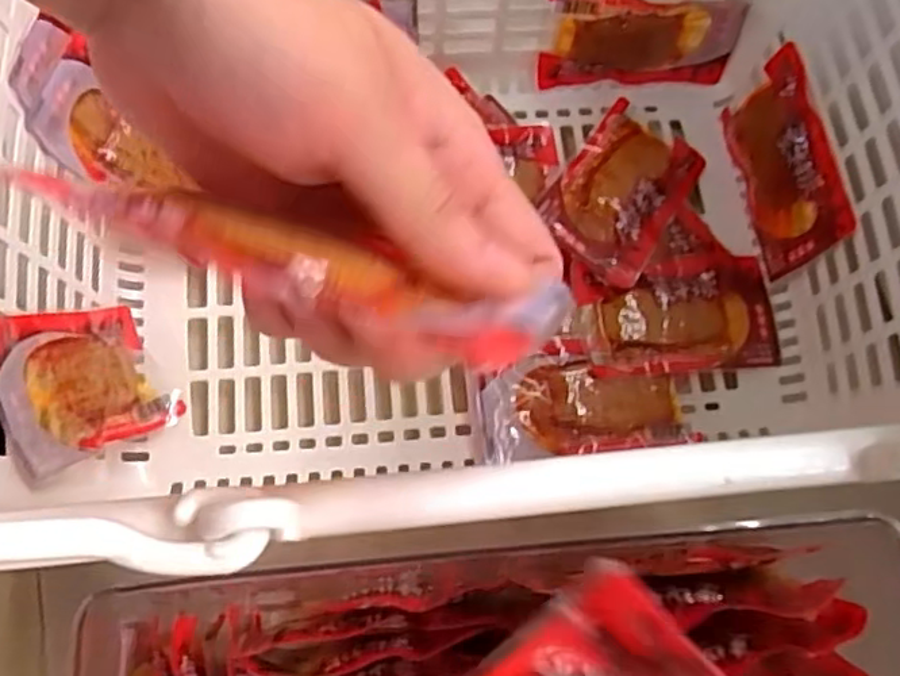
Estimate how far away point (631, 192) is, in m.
0.425
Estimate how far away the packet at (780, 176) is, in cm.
42.5
